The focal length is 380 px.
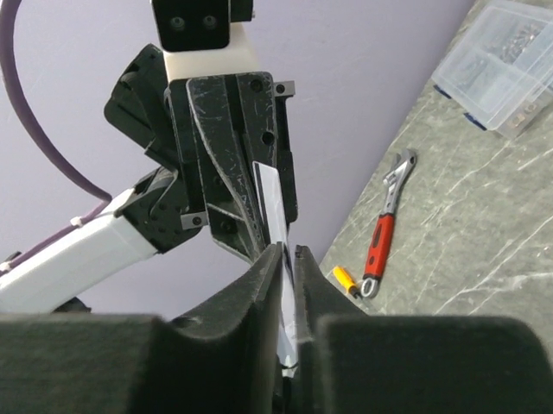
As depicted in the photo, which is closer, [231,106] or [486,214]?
[231,106]

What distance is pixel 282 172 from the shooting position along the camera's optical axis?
0.250m

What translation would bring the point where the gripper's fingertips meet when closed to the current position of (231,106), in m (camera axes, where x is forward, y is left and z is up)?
(0.068, 0.030, 0.076)

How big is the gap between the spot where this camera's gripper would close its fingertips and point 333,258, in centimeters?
58.2

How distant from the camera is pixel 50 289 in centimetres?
37.7

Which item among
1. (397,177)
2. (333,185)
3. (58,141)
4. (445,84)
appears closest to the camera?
(445,84)

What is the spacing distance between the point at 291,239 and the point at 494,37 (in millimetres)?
489

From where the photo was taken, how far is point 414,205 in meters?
0.547

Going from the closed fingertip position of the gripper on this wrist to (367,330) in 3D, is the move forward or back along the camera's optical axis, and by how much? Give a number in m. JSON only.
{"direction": "back", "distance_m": 0.112}

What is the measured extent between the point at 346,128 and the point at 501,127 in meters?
0.327

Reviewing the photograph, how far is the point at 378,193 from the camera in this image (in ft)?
2.165

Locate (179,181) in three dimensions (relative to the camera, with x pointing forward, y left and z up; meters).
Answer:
(0.311, 0.079, 0.021)

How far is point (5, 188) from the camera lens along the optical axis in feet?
2.179

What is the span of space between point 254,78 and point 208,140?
0.046 metres

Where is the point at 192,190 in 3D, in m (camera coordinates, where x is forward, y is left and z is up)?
(0.250, 0.055, 0.011)

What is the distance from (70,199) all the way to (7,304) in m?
0.339

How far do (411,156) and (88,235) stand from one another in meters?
0.470

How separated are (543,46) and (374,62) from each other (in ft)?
1.079

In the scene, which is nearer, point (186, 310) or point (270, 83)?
point (186, 310)

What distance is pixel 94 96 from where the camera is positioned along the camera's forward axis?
631mm

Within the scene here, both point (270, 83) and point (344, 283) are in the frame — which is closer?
point (270, 83)

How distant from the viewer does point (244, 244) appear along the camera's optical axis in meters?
0.227

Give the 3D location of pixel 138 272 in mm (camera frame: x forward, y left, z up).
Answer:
(749, 267, -127)

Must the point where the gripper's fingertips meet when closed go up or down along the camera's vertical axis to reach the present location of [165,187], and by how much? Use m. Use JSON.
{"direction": "up", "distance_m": 0.034}

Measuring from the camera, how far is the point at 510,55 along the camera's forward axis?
1.391ft

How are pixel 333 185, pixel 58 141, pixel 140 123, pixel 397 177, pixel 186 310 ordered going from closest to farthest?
pixel 186 310 → pixel 140 123 → pixel 397 177 → pixel 58 141 → pixel 333 185

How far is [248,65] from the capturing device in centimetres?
23.4
